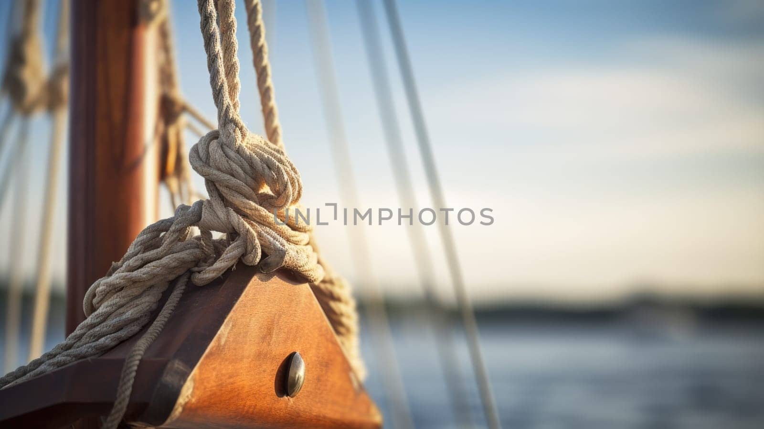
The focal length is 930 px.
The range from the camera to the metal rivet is 35.8 in.
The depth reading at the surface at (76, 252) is 46.0 in.
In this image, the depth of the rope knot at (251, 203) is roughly 35.2 in.
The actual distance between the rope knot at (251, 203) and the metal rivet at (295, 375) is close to 6.8 in.
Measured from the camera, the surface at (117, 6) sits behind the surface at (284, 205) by 13.8 in.
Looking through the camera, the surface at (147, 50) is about 50.7 in away.
